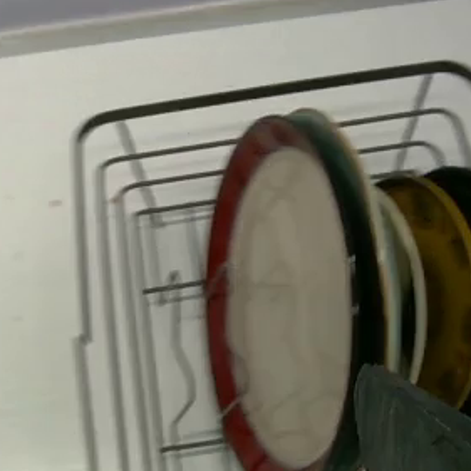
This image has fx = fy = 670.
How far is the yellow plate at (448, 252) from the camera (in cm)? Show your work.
Real span ≈ 11.8 cm
Opposite edges: (421, 178), (464, 400)
Span in the image = √((464 - 421)² + (400 - 178)²) = 226 px
Depth = focal length · real span / span in the image = 670 · 11.8 / 226 = 35.0 cm
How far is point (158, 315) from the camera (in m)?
0.473
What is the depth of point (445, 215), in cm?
33.8
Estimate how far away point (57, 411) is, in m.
0.453
